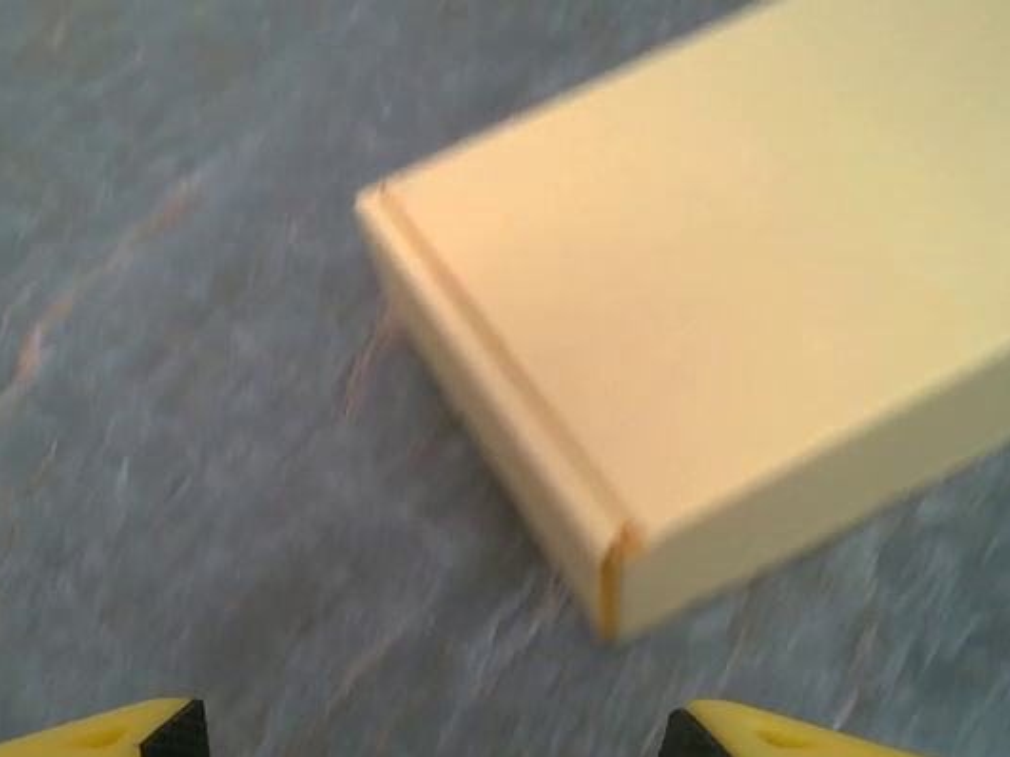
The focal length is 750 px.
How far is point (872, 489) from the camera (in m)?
0.135
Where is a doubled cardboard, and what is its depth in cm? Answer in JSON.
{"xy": [723, 299], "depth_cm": 12.7}
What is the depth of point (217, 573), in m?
0.170
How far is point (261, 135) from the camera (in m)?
0.260
